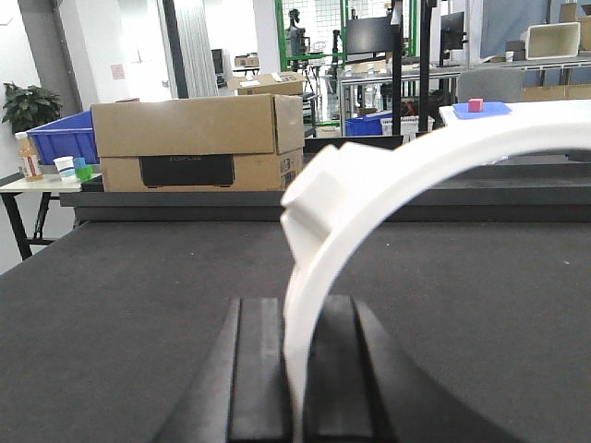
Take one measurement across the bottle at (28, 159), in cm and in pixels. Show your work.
Actual size ≈ 18.0 cm
Edge pixels: (22, 132), (34, 180)
Apparent size = sqrt((34 - 22)^2 + (180 - 132)^2) = 49 px
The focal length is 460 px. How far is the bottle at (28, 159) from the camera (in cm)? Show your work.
Distance from the camera = focal length * actual size / apparent size = 460 * 18.0 / 49 = 169.0 cm
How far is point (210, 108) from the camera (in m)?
1.030
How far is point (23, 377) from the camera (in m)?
0.629
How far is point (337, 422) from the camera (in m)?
0.073
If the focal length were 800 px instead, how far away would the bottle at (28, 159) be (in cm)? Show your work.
Distance from the camera = focal length * actual size / apparent size = 800 * 18.0 / 49 = 293.9 cm
